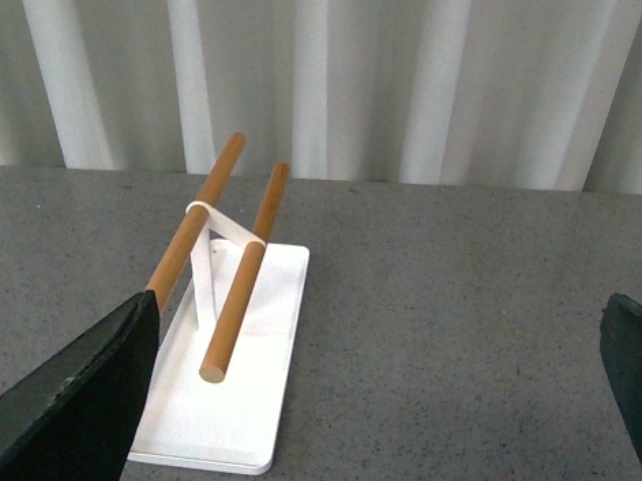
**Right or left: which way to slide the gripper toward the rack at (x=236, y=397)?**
left

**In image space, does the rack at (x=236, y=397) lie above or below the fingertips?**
below

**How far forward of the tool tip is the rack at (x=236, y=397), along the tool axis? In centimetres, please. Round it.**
approx. 21 cm

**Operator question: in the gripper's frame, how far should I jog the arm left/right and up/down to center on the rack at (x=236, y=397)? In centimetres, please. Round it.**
left: 8 cm, down: 27 cm

